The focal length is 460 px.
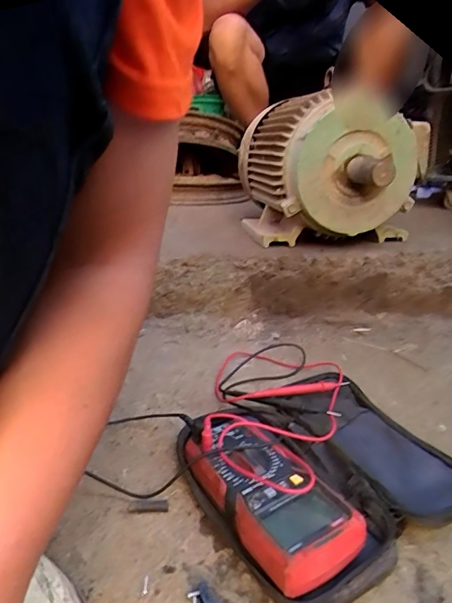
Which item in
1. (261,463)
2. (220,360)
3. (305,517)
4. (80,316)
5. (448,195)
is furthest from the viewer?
(448,195)

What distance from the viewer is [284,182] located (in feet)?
2.177

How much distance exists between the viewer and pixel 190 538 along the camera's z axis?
0.413 m

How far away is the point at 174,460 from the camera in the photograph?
49.9 cm

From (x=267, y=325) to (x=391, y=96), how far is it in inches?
14.83

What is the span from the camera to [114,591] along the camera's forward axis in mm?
368

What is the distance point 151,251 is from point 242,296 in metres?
0.474

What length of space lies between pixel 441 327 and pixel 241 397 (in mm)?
444

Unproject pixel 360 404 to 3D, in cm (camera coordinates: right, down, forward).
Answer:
(16.9, 12.9, 57.2)

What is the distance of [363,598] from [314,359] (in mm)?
345

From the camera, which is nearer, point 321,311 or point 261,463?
point 261,463

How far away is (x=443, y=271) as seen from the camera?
81.2cm

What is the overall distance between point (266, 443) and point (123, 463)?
6.21 inches

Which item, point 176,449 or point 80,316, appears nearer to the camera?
point 80,316

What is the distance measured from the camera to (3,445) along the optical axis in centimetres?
24.5

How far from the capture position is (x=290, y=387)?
1.902 feet

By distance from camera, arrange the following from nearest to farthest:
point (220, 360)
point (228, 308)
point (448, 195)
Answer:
point (220, 360), point (228, 308), point (448, 195)

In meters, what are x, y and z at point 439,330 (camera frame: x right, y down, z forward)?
(0.380, 0.052, 0.810)

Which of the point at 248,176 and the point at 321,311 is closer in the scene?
the point at 321,311

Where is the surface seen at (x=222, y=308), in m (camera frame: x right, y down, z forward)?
(-0.006, 0.012, 0.743)

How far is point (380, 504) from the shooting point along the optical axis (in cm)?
41.1

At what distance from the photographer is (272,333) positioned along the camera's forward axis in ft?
2.394

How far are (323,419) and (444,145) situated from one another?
81.1cm
